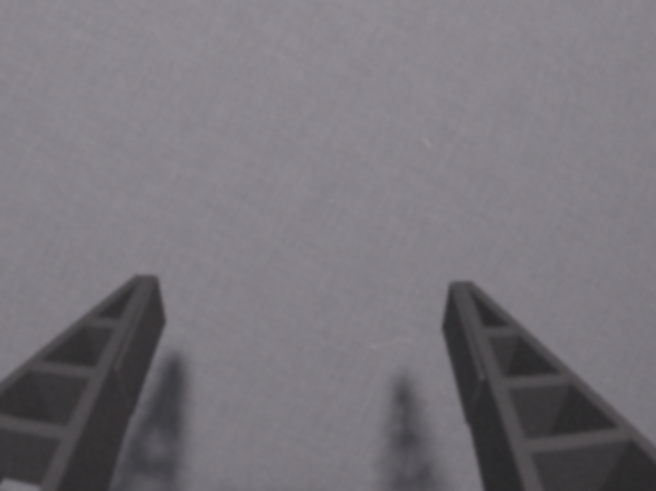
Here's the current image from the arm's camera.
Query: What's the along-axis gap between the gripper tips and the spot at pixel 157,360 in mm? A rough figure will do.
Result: 25 millimetres.
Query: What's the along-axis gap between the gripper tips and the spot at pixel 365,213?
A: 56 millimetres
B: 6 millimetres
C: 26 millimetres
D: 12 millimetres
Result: A
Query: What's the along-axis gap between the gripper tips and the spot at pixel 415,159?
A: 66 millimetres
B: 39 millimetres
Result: A
